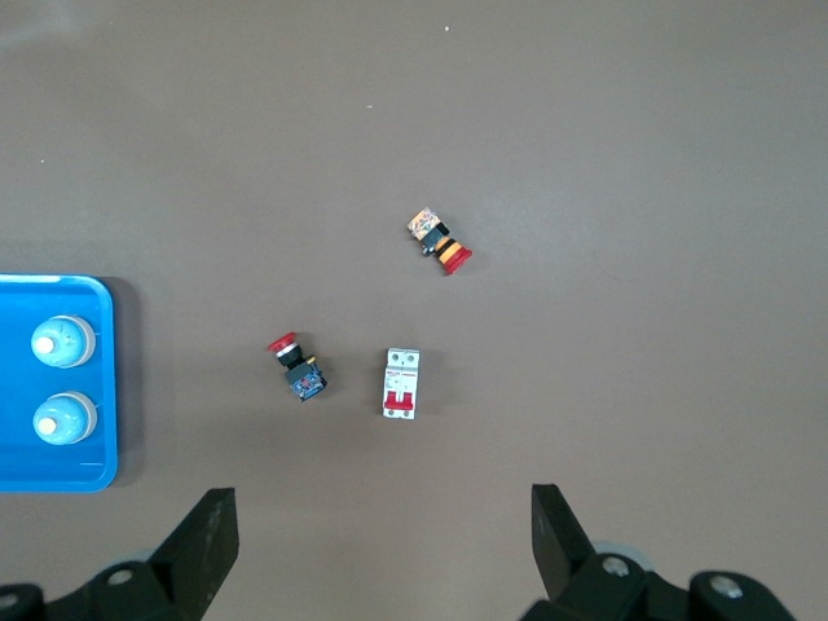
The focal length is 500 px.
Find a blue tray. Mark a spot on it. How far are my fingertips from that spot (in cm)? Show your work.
Where the fingertips would meet: at (384, 494), depth ~ 16.4 cm
Blue tray: at (32, 465), depth ~ 62.4 cm
Forward = object depth - fingertip depth = 62.4 - 16.4 = 46.0 cm
Right of the fingertips ~ -47.3 cm
Down from the fingertips ~ 13.3 cm
Total distance = sqrt(forward**2 + right**2 + down**2) = sqrt(46.0**2 + (-47.3)**2 + 13.3**2) = 67.3 cm
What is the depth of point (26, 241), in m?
0.609
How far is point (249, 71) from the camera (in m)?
0.592
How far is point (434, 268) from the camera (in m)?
0.605
